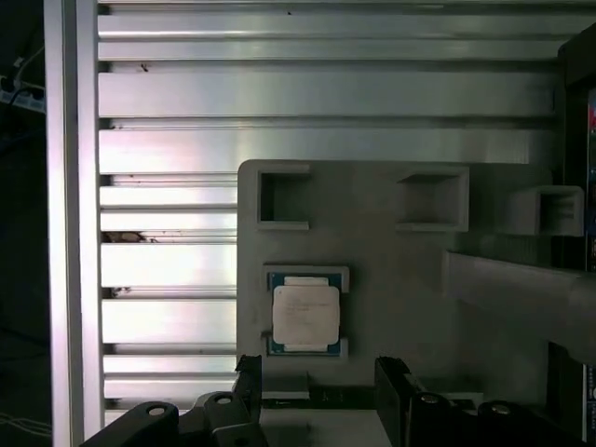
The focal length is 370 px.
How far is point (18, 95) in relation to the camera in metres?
1.012

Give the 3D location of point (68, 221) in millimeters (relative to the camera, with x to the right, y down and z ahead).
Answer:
(-161, -5, 255)

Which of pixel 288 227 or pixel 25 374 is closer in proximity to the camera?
pixel 288 227

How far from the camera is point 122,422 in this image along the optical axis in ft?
0.302

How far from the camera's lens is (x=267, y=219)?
0.232 metres

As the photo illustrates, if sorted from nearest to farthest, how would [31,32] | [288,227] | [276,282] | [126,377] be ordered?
[288,227], [276,282], [126,377], [31,32]

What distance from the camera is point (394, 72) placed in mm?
254

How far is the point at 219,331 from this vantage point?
25.7cm

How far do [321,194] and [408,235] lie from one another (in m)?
0.065

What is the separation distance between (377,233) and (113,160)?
0.189 meters

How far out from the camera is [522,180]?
0.820 ft

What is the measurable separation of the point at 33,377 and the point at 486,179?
1.300 m

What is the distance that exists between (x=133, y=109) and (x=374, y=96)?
167 millimetres

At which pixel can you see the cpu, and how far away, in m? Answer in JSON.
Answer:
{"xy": [305, 317], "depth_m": 0.237}

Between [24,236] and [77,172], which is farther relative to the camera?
[24,236]

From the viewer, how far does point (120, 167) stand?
0.836 ft

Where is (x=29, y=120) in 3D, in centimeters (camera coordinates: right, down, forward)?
(-74.9, -30.0, 101.5)

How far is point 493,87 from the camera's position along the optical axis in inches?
9.98
